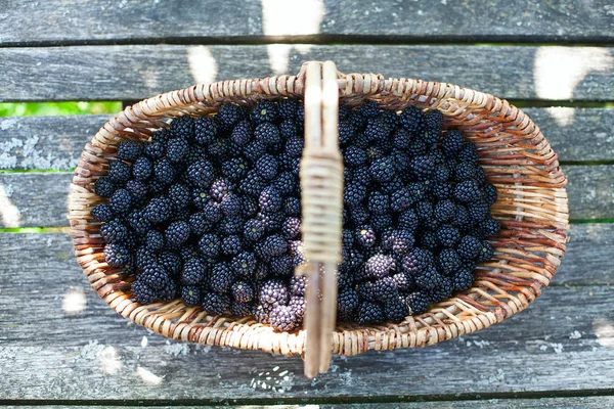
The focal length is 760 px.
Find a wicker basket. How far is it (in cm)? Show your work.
Location: (449, 317)
Edge pixels: (69, 215), (564, 211)
Size in pixels = √((564 - 69)² + (215 - 211)²) = 495 px
Actual size ≈ 39.2 cm
Depth = focal length · actual size / size in pixels = 760 · 39.2 / 495 = 60.2 cm
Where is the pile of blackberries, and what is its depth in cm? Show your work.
Location: (252, 212)
Edge pixels: (92, 212), (488, 212)
Size in pixels = 488 - 92 = 396 px
Actual size ≈ 31.8 cm
Depth = focal length · actual size / size in pixels = 760 · 31.8 / 396 = 61.0 cm
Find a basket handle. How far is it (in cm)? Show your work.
Location: (320, 212)
Edge pixels: (320, 64), (320, 371)
Size in pixels = 371 - 64 = 307 px
Actual size ≈ 20.0 cm
Depth = focal length · actual size / size in pixels = 760 · 20.0 / 307 = 49.5 cm
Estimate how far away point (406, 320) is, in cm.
59.7
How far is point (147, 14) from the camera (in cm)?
68.9
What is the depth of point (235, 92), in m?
0.585
